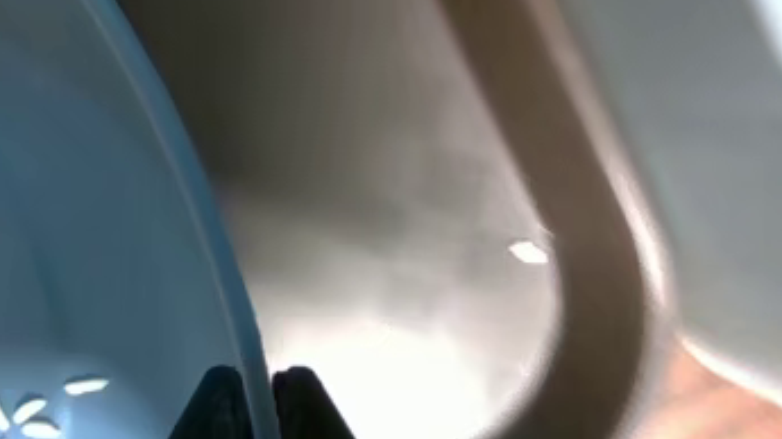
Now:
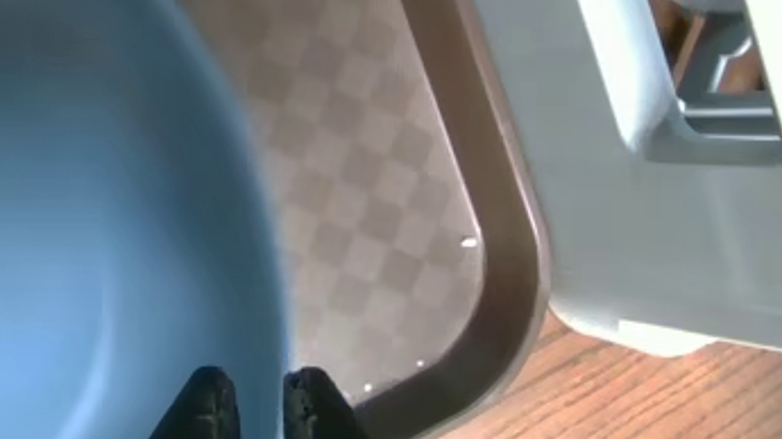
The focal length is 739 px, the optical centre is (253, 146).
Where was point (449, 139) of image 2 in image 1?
[480, 82]
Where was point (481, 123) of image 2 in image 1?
[528, 51]
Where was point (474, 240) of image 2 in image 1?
[538, 251]
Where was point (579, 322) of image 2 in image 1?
[736, 375]
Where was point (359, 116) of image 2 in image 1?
[315, 59]
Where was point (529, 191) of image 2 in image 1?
[622, 164]
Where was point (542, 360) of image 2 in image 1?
[674, 431]
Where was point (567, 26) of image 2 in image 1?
out of view
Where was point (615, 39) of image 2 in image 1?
out of view
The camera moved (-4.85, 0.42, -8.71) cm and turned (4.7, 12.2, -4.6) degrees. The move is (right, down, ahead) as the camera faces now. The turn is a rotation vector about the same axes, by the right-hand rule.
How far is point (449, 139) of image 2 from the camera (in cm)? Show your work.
In image 1: (480, 82)
Lens distortion: small
With the camera's turn undone = (480, 82) rotated by (-4.7, -12.2, 4.6) degrees = (317, 156)
Parallax in x = 317 - 449 = -132 px
Pixels from centre = 317 - 253 = 64 px
Depth = (focal length × move right - pixels from centre × move ahead) / parallax = (739 × (-4.85) - 64 × (-8.71)) / (-132) = (-3584.15 - (-557.44)) / (-132) = -3026.71 / (-132) = 22.9 cm
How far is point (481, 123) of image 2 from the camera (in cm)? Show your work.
In image 1: (528, 51)
Lens distortion: small
With the camera's turn undone = (528, 51) rotated by (-4.7, -12.2, 4.6) degrees = (363, 131)
Parallax in x = 363 - 481 = -118 px
Pixels from centre = 363 - 253 = 110 px
Depth = (focal length × move right - pixels from centre × move ahead) / parallax = (739 × (-4.85) - 110 × (-8.71)) / (-118) = (-3584.15 - (-958.1)) / (-118) = -2626.05 / (-118) = 22.3 cm
